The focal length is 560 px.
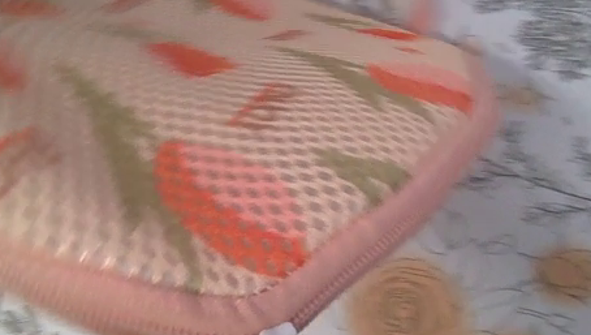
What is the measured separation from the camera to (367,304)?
192mm

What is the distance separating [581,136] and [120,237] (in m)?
0.173

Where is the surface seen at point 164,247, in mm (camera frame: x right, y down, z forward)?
(-22, 13, 93)

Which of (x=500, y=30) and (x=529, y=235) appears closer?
(x=529, y=235)

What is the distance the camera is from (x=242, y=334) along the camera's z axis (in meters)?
0.088

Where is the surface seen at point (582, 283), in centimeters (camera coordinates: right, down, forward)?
(9.4, 3.8, 18.3)

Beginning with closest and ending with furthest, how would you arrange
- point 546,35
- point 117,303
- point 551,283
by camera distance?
point 117,303 → point 551,283 → point 546,35

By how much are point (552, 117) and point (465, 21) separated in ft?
0.173

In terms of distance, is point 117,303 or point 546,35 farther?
point 546,35

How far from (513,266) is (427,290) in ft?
0.097

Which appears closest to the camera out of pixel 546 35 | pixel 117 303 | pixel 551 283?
pixel 117 303

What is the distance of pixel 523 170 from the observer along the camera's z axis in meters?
0.201

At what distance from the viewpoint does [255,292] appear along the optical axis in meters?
0.091

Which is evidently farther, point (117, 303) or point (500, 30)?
point (500, 30)

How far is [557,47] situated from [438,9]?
4.9 cm

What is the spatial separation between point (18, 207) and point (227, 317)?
42 millimetres

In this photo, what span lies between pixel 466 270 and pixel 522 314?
0.022m

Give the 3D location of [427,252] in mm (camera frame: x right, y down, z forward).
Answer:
(46, 30, 195)

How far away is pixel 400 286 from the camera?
193 mm

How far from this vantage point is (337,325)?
19.1 cm

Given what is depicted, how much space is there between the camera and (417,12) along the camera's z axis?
9.24 inches

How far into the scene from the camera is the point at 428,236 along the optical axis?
0.198 meters

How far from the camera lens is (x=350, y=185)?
0.116m
